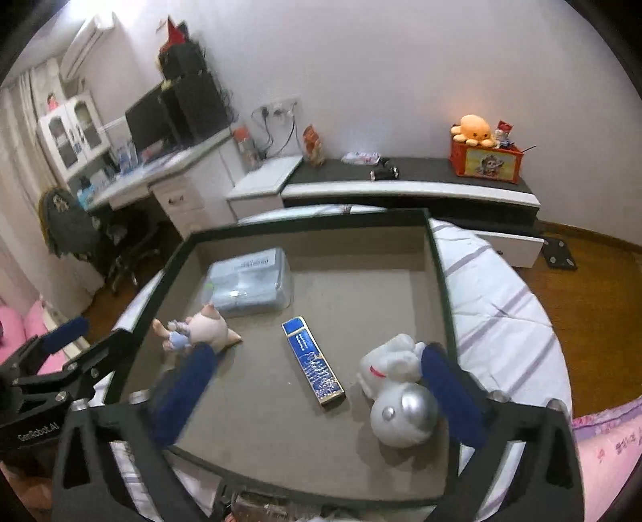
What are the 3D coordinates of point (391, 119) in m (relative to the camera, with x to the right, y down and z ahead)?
(0.364, -0.756, 0.990)

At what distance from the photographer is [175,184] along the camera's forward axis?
94.4 centimetres

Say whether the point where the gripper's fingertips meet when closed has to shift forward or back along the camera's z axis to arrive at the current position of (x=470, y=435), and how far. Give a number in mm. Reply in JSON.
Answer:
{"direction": "back", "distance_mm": 72}

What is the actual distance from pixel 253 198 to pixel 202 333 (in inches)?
40.47

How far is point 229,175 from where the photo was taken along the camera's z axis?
1153 mm

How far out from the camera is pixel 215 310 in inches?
8.22

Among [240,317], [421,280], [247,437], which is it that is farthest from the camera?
[240,317]

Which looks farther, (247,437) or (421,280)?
(421,280)

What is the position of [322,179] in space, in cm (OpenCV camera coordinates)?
(2.6, -44.2, 108.3)

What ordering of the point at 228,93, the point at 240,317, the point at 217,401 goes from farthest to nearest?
the point at 228,93 → the point at 240,317 → the point at 217,401

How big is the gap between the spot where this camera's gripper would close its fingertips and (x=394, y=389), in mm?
54

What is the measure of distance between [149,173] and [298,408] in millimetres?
1300

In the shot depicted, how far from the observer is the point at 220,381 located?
20.1 centimetres

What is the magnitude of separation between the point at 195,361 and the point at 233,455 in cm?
12.8

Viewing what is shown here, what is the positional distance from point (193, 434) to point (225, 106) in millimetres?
1464

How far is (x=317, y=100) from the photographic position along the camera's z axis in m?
1.01

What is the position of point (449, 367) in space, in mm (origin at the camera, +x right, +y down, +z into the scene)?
(53, 36, 83)

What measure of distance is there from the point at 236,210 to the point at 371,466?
124.4cm

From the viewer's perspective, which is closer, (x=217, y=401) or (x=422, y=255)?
(x=217, y=401)

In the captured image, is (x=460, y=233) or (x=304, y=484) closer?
(x=304, y=484)

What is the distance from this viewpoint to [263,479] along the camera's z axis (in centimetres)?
13.6

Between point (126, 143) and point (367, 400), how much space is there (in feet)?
7.75

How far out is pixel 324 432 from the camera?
156 millimetres

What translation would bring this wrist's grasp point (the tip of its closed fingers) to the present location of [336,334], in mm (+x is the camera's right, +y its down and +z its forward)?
(16, 15, 83)

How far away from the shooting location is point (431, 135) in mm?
988

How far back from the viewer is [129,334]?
113 millimetres

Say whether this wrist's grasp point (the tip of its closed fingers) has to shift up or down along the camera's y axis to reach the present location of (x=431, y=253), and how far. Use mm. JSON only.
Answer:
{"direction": "up", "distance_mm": 56}
